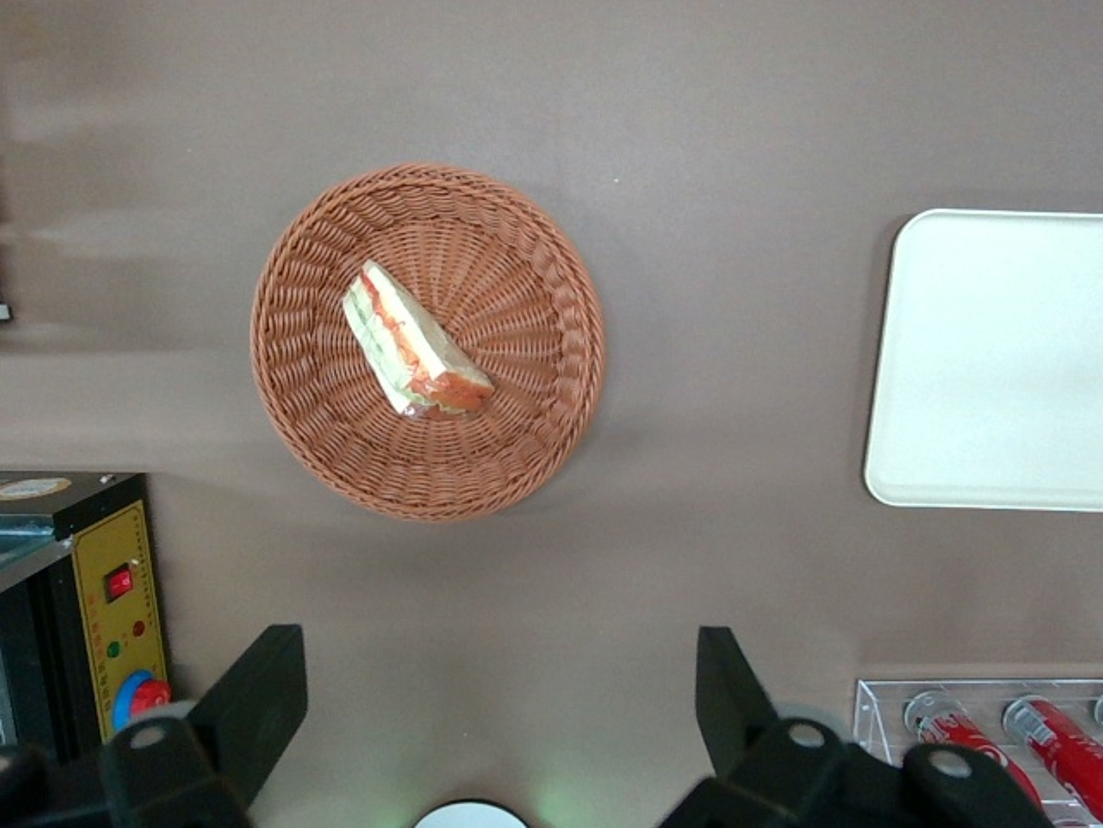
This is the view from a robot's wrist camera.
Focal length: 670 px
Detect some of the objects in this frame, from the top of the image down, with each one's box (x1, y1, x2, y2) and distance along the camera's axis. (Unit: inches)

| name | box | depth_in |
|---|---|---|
| round wicker basket | [252, 164, 605, 521] | 22.7 |
| white rectangular tray | [865, 210, 1103, 511] | 23.6 |
| wrapped sandwich | [343, 260, 493, 417] | 19.0 |
| black and yellow machine | [0, 471, 171, 762] | 21.5 |
| red soda can | [905, 690, 1043, 809] | 25.7 |
| red soda can | [1003, 695, 1103, 819] | 23.2 |

